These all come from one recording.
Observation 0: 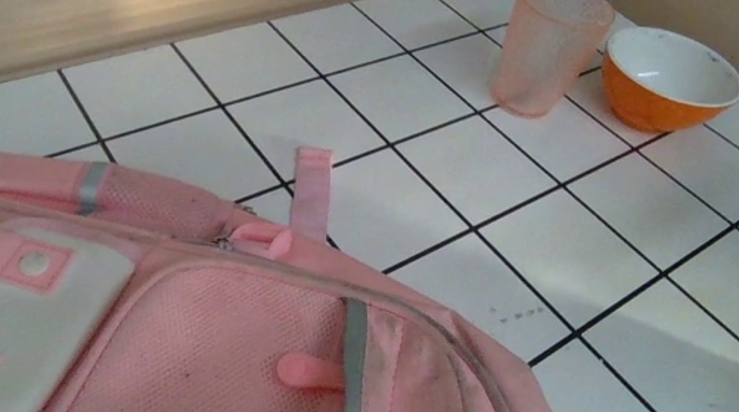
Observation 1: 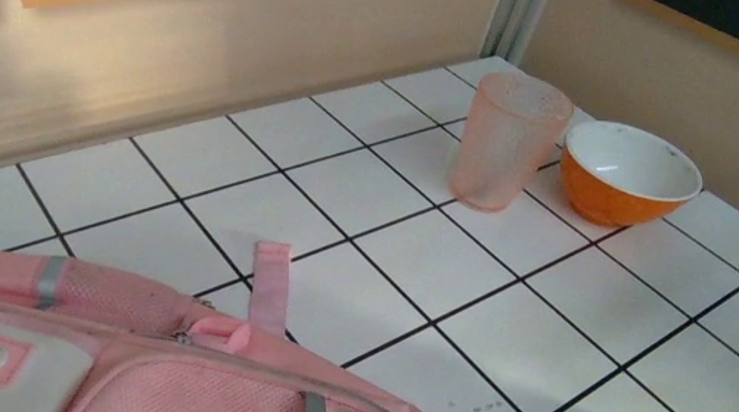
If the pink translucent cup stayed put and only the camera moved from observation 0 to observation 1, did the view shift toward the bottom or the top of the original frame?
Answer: the top
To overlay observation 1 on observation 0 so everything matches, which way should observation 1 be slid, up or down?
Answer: up
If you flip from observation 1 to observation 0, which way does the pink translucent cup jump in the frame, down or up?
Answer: up
